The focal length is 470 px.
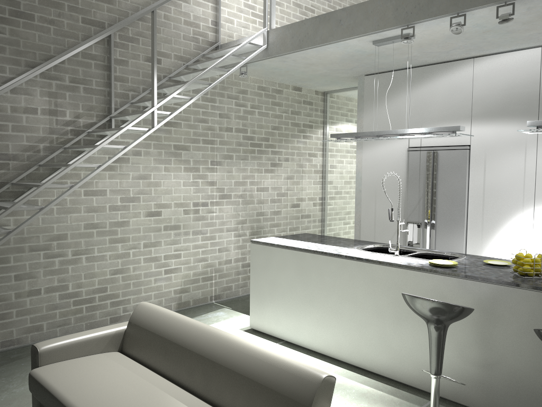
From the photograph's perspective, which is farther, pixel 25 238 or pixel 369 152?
pixel 369 152

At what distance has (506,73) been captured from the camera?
493 centimetres

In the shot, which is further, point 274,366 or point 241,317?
point 241,317

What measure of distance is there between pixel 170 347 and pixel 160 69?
11.4 feet

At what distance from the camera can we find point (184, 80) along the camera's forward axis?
5.52 meters

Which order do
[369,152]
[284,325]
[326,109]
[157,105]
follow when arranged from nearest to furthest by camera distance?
[157,105] → [284,325] → [369,152] → [326,109]

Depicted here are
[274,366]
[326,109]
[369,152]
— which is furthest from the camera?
[326,109]

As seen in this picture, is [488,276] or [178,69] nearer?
[488,276]

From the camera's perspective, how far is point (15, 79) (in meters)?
4.28

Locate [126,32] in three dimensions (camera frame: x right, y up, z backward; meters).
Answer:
(-1.56, 1.85, -5.09)

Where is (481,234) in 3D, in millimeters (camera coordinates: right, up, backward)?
(2321, -341, -5164)

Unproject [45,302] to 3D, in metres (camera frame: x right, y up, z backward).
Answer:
(-2.23, -0.98, -4.65)

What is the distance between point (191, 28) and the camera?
18.6 ft

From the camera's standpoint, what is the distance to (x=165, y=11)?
5.41m

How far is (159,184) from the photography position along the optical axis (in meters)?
5.47

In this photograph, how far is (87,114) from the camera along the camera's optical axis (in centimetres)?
484

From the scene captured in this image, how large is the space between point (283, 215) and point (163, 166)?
2156 mm

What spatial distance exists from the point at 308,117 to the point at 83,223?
378 centimetres

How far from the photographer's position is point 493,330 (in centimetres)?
327

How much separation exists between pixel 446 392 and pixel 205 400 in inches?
74.7

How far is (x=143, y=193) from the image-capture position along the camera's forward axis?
5.33 m

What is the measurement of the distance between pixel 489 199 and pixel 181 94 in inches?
146

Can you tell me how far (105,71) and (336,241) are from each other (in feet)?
9.94
